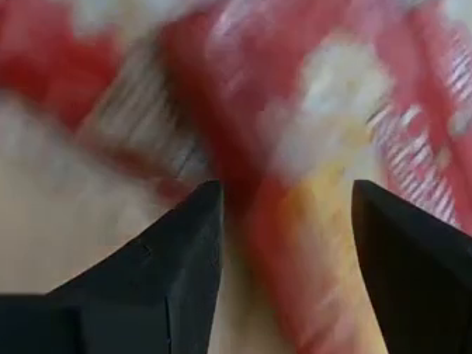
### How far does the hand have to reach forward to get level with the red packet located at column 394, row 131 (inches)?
About 1.6 inches.

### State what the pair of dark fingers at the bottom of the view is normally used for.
Gripping and picking things up

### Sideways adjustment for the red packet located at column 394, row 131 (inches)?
1.4 inches to the right.

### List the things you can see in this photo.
Several blurry, shiny red packets with pale and yellow patches, a plain beige surface, and two black gripper fingers.

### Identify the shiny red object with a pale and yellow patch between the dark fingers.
It looks like a glossy packet, though its label is too blurry to read.

